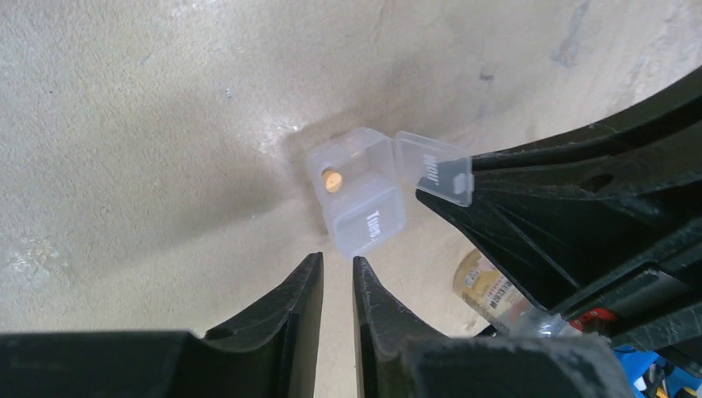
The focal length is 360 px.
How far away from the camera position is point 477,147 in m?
0.23

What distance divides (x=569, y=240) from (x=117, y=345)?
0.15 m

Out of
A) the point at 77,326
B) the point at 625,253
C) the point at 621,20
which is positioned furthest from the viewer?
the point at 621,20

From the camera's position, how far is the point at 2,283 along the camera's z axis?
0.414 feet

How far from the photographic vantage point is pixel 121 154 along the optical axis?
0.13 m

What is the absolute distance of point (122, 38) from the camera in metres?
0.12

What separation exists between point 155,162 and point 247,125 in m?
0.04

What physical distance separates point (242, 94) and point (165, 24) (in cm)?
3.4

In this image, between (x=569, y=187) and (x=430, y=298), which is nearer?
(x=569, y=187)

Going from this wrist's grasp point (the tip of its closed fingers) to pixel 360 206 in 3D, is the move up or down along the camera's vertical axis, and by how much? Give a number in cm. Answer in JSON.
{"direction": "up", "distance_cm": 2.2}

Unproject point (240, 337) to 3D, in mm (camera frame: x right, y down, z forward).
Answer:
(-22, 26, 68)

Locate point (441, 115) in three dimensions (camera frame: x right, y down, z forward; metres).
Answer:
(0.049, -0.049, 0.204)

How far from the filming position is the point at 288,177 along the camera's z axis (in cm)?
16.9

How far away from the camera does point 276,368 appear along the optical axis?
0.07 meters

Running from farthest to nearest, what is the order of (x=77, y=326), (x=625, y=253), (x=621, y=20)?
(x=621, y=20) > (x=77, y=326) > (x=625, y=253)

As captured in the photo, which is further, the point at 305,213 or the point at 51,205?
the point at 305,213

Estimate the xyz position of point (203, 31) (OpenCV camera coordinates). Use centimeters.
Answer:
(-5.4, -6.0, 12.6)

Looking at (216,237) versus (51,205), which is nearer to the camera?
(51,205)

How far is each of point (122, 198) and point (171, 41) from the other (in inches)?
2.41

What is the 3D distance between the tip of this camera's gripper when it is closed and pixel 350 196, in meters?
0.04

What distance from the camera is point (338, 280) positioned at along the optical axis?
217mm

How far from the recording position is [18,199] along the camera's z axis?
0.12 metres

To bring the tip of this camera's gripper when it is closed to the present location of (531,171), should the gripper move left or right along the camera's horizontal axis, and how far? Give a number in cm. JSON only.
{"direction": "right", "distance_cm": 7.6}

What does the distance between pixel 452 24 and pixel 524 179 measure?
95 millimetres

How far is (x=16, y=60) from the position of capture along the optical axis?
0.344 feet

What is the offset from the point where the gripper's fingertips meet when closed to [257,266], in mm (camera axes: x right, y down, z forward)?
(-43, 9, 32)
